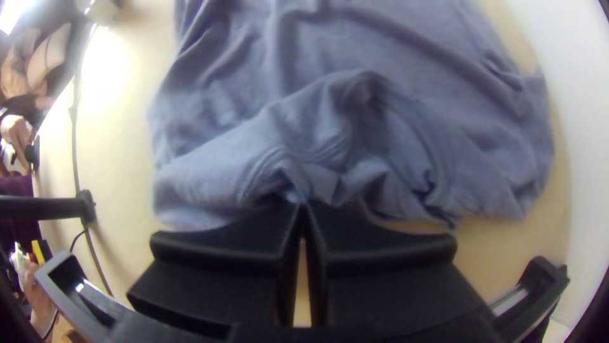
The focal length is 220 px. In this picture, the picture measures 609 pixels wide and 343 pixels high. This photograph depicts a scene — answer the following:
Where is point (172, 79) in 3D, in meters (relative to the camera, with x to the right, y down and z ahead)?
(-0.124, -0.062, 0.170)

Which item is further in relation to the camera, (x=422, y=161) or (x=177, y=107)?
(x=177, y=107)

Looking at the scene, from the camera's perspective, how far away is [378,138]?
157mm

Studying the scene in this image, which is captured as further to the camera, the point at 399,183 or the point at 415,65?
the point at 415,65

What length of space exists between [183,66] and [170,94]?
0.029m

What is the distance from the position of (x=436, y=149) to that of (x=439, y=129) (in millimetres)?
17

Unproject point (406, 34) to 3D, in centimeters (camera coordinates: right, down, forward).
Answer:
(9.9, -10.8, 17.7)

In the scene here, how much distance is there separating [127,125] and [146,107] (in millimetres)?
35

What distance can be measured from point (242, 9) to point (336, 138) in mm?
172

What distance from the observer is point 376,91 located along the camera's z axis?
16.3cm

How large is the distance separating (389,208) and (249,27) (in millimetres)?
203

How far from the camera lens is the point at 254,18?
19.0 cm

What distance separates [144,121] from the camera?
0.186m

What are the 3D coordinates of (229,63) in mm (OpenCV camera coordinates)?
(-70, -76, 184)

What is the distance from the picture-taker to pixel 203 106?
0.175m

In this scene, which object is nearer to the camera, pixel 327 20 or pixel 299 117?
pixel 299 117

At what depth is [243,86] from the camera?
0.182 m

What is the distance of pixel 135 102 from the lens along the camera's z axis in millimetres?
190

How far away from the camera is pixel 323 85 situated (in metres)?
0.158

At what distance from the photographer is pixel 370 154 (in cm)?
15.4

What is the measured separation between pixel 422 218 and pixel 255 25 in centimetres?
22.7
